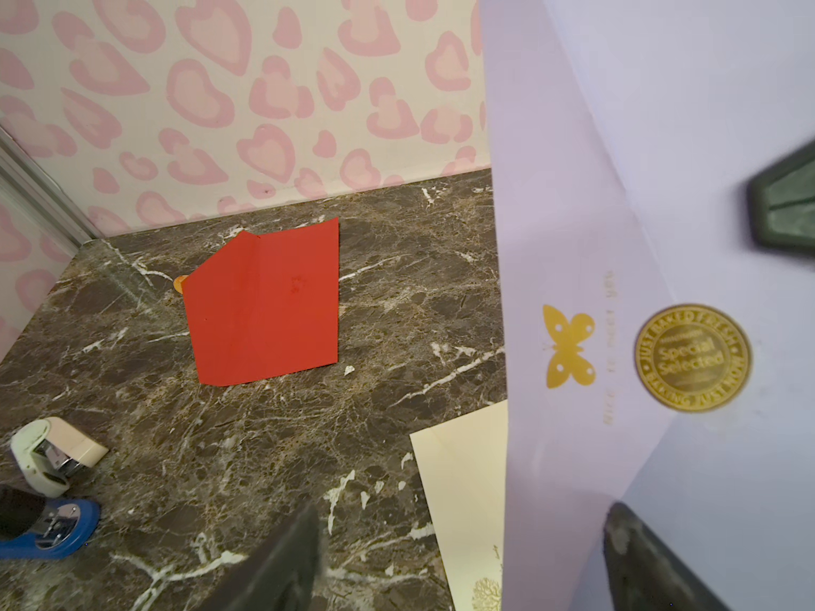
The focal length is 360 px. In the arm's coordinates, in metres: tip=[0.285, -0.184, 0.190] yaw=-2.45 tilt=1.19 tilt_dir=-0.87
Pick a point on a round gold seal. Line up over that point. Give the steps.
Round gold seal: at (691, 358)
Spot straight below the gripper: (461, 601)
Error right in the picture: about 0.053 m
Error up in the picture: about 0.022 m
Picture right, in the arm's axes = (cos(yaw), sin(yaw)) = (cos(-2.45), sin(-2.45)) = (-0.770, -0.638)
Picture up, in the arm's axes = (-sin(yaw), cos(yaw)) = (0.638, -0.770)
Move = error right * picture right + error up * picture up = 0.053 * (-0.770, -0.638) + 0.022 * (0.638, -0.770) = (-0.027, -0.051) m
Target = tip + move = (0.285, -0.184) + (-0.027, -0.051) = (0.258, -0.235) m
Distance to move = sqrt((-0.027)^2 + (-0.051)^2) = 0.058 m
Lined up to begin with (within 0.02 m)? 0.058 >= 0.02, so no
